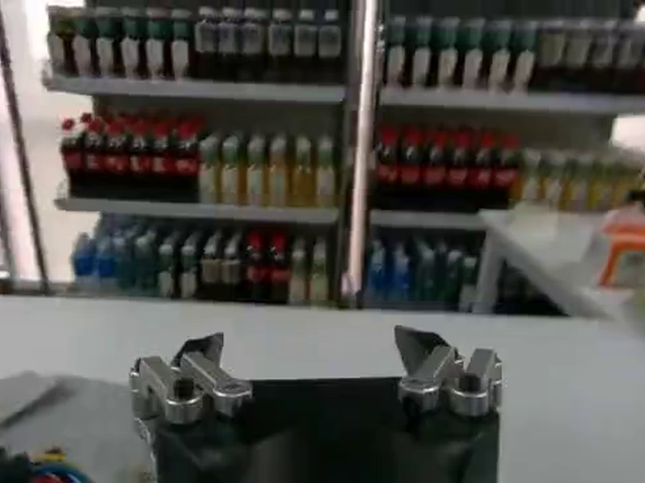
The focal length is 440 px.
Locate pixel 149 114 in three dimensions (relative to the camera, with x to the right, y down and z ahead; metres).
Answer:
(-0.523, -0.381, 1.288)

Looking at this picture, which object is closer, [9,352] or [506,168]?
[9,352]

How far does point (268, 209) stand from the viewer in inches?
47.09

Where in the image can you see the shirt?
(21, 416)

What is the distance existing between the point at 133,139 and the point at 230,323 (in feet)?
2.821

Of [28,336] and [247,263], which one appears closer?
[28,336]

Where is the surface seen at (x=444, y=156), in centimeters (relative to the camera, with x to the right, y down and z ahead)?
(33.2, -23.1, 120.8)

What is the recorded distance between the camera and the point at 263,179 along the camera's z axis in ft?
3.931

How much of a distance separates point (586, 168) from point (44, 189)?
2.226 metres

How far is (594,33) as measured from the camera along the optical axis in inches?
44.14

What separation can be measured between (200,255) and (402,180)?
0.627 metres

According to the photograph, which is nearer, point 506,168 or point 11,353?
point 11,353

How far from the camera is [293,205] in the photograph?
1218mm

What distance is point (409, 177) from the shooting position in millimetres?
1188

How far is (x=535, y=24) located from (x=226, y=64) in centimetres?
80.0

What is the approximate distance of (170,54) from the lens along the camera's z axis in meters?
1.139

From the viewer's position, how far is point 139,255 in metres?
1.251

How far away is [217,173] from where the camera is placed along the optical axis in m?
1.208
